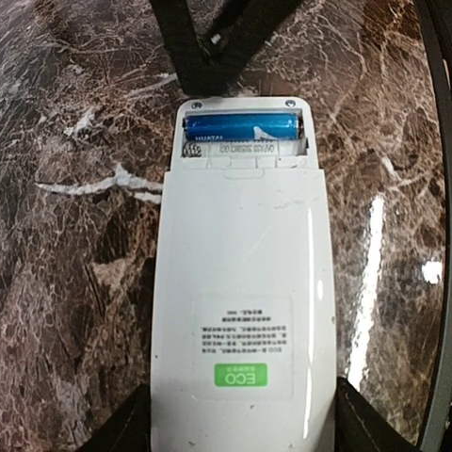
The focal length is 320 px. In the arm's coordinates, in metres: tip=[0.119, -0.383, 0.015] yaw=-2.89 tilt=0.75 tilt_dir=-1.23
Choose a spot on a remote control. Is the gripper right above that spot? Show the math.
Remote control: at (241, 312)
Where the gripper would land: (242, 398)
Gap right in the picture ≈ 0.001 m
Gap up in the picture ≈ 0.028 m
Picture right, in the arm's axes = (cos(yaw), sin(yaw)) = (cos(-2.89), sin(-2.89)) = (-0.969, -0.249)
Picture up, in the arm's axes = (-sin(yaw), cos(yaw)) = (0.249, -0.969)
Move = gap right × picture right + gap up × picture up = 0.001 × (-0.969, -0.249) + 0.028 × (0.249, -0.969) = (0.006, -0.027) m
Target = tip + move = (0.119, -0.383) + (0.006, -0.027) = (0.125, -0.410) m
Length of the move = √(0.006² + (-0.027)²) = 0.028 m
Lined up (within 0.02 m)? 0.028 ≥ 0.02, so no
